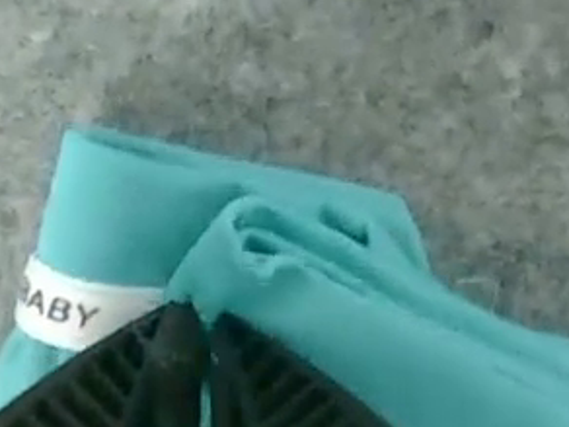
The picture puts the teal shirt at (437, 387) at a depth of 5.1 inches.
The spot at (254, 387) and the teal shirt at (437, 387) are 1.1 inches apart.
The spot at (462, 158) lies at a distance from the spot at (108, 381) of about 2.5 inches.
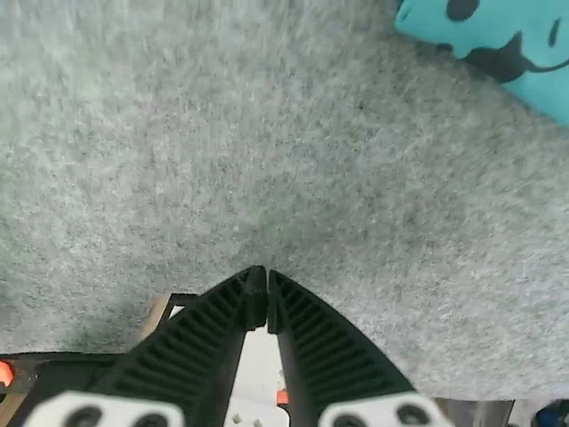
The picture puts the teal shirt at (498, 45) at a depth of 5.4 inches.
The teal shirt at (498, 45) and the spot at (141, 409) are 5.9 inches apart.
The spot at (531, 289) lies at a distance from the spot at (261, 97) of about 6.9 inches.
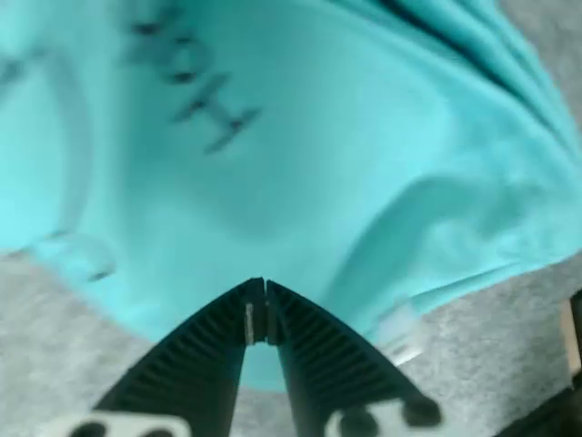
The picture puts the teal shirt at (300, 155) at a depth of 4.9 inches.
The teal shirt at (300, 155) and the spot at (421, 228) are 1.9 inches apart.
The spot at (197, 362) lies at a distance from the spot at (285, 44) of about 3.1 inches.
